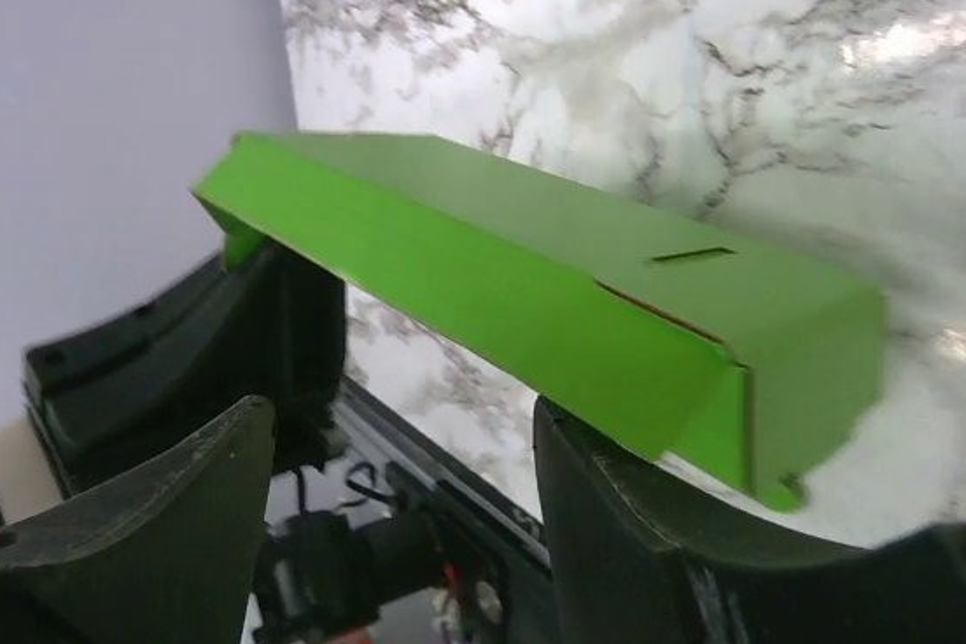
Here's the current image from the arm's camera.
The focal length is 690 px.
(1) how far is the hand from the green box located at <723, 349> at the finger tips
Measure in centimeters. No need to be exact.
Solution: Around 7 cm
